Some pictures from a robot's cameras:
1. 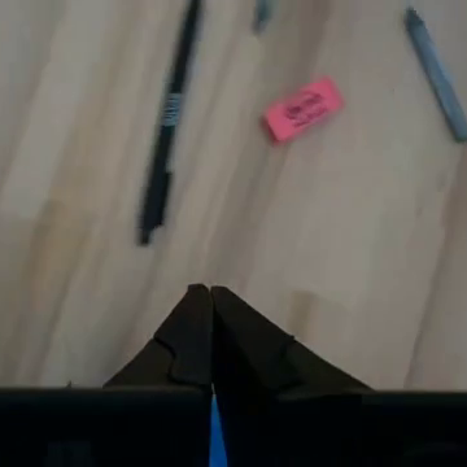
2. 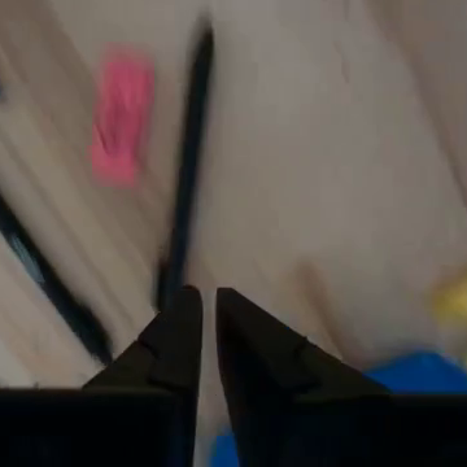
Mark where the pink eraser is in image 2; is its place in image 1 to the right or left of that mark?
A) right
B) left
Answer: A)
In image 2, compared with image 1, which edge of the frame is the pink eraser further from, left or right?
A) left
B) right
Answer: B)
